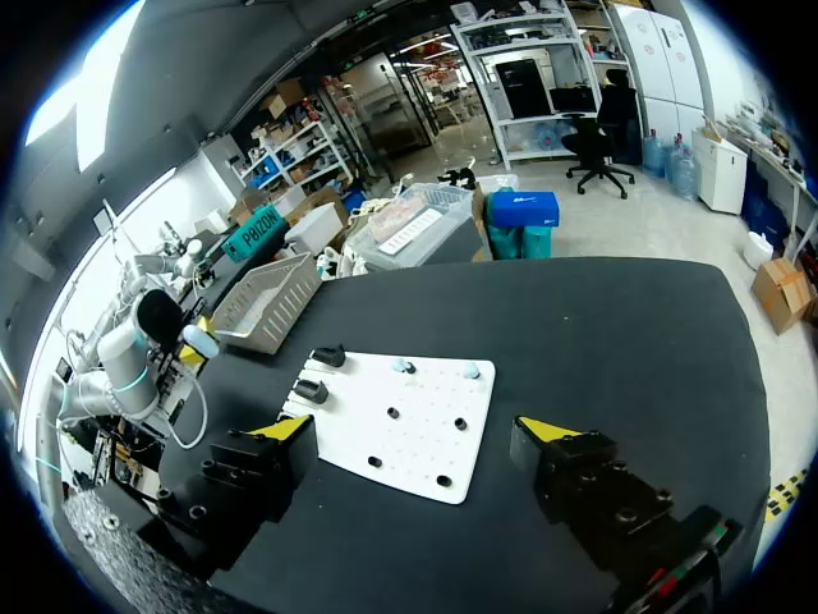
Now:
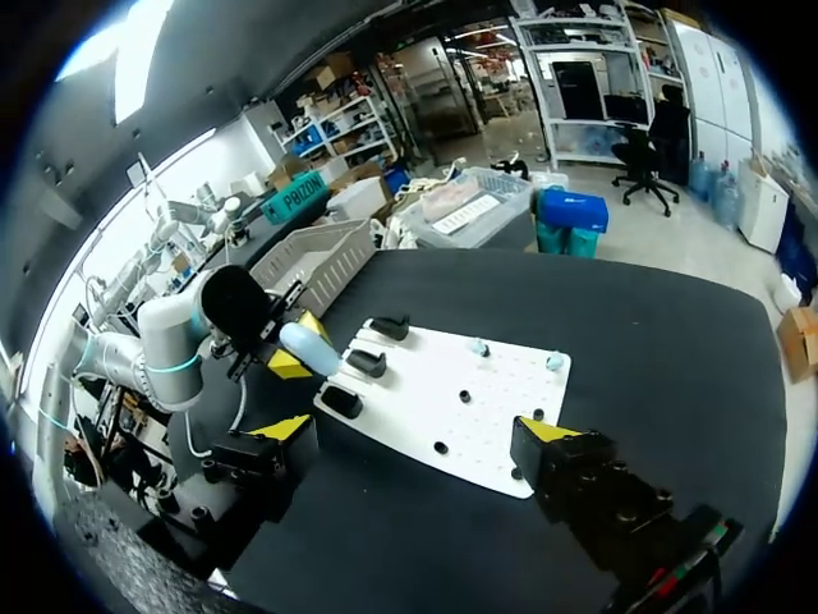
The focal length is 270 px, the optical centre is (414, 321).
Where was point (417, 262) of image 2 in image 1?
[358, 289]
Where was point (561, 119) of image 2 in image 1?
[509, 120]
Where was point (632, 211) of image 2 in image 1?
[587, 200]
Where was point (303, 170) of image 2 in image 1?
[262, 203]
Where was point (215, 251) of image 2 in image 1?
[185, 294]
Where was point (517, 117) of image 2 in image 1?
[468, 122]
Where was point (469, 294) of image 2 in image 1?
[401, 315]
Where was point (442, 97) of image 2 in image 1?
[393, 113]
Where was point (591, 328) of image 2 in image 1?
[517, 331]
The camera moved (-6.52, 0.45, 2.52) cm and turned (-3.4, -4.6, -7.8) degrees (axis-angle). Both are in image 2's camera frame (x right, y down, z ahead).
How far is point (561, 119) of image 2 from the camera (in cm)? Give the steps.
In image 1: (509, 120)
Lens distortion: too large to triangulate
Depth by eye: about 183.0 cm
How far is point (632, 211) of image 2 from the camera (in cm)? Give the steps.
In image 1: (587, 200)
Lens distortion: too large to triangulate
Depth by eye: about 144.3 cm
